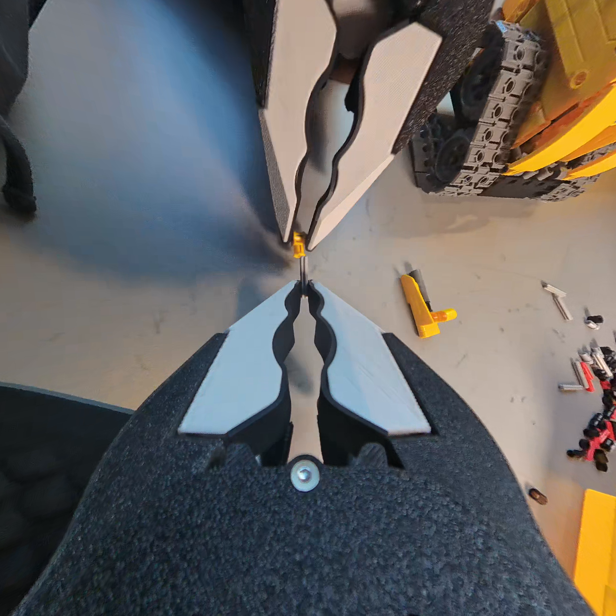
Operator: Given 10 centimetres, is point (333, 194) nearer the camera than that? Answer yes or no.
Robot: no
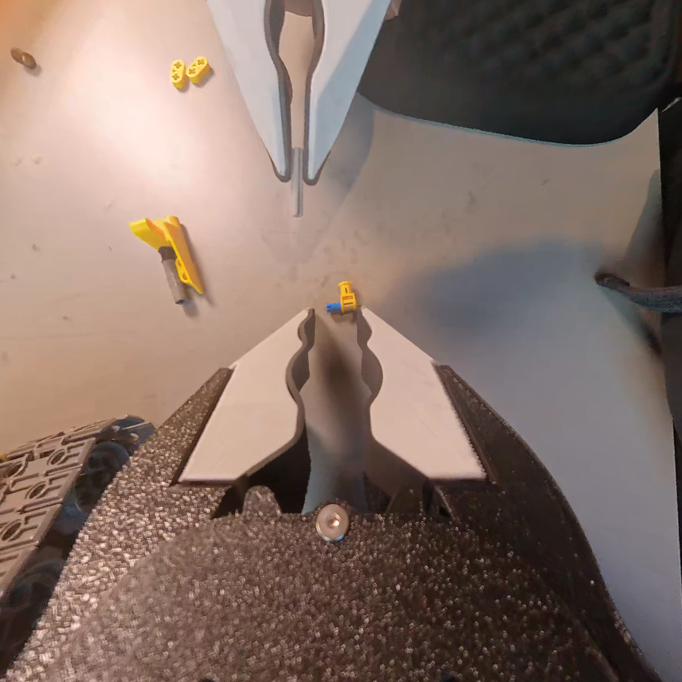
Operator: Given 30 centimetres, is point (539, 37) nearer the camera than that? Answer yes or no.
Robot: yes
